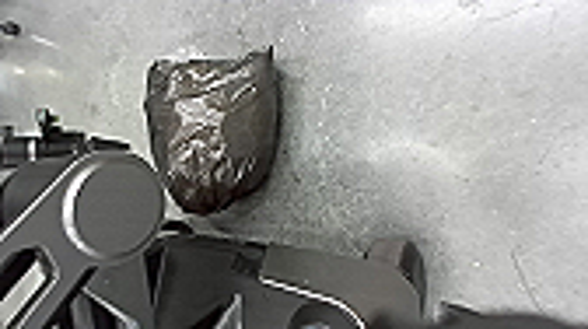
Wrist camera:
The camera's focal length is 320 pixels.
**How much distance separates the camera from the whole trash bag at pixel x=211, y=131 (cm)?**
About 57.8 cm.

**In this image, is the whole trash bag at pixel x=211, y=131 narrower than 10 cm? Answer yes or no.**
No

